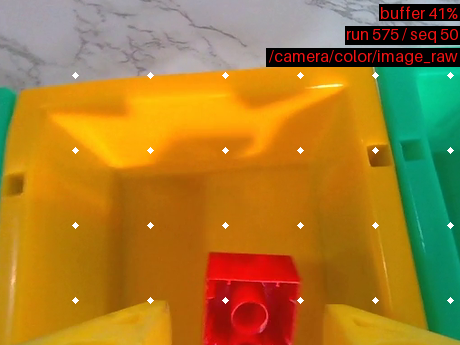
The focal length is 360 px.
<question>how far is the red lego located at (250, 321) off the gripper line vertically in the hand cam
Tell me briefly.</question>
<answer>0.2 cm down in the wrist view.</answer>
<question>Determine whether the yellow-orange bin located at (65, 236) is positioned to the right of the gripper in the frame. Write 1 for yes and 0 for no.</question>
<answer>0</answer>
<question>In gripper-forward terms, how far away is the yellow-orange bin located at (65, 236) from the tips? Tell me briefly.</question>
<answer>3.3 cm forward.</answer>
